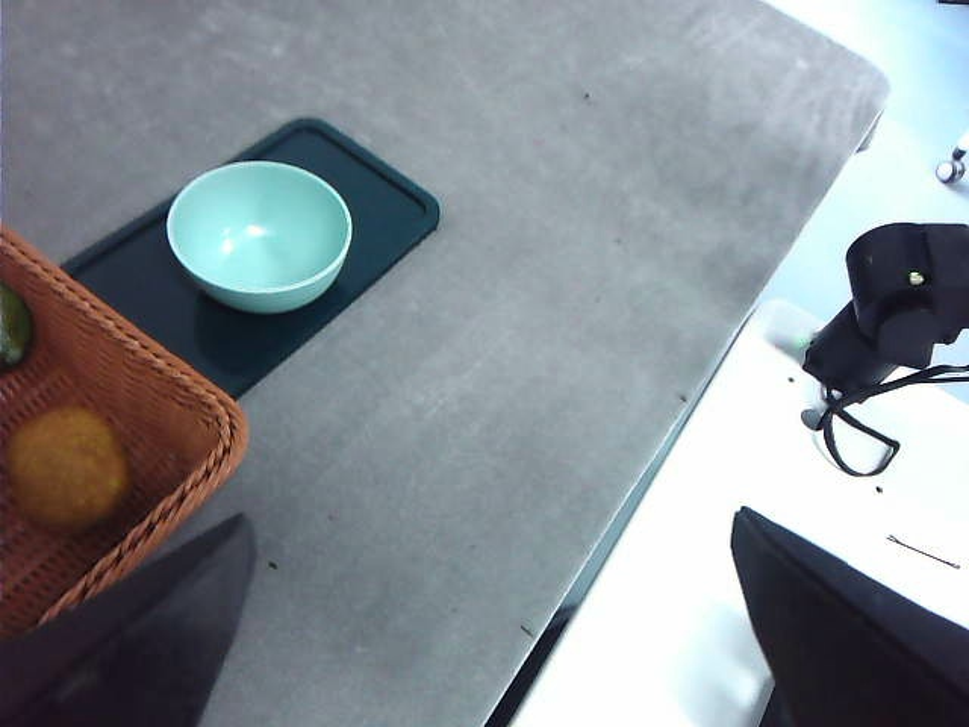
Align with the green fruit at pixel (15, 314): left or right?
left

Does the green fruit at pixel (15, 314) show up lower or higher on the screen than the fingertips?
higher

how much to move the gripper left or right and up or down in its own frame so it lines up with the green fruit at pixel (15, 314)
left: 291 mm, down: 47 mm

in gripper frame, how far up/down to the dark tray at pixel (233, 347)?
down: 88 mm

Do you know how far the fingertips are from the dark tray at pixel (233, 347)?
410 mm

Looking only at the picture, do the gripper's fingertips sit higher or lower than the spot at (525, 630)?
higher

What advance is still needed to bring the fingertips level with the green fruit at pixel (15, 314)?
296 mm

